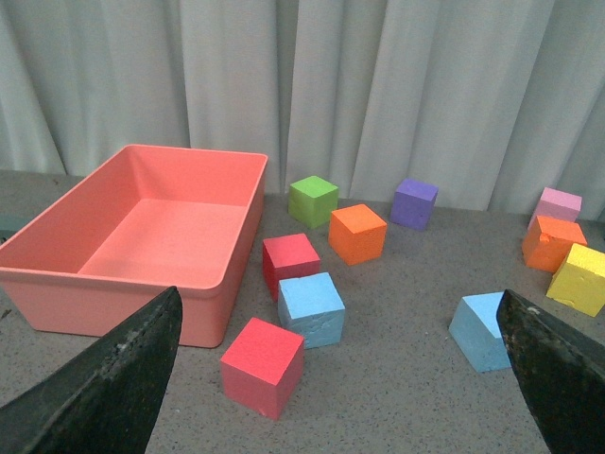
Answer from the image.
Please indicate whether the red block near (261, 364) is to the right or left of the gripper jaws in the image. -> Left.
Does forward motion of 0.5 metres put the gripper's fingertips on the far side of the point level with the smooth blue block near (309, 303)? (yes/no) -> Yes.
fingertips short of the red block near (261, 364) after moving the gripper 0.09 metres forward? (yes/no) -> Yes.
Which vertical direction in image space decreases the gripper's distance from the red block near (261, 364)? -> Down.
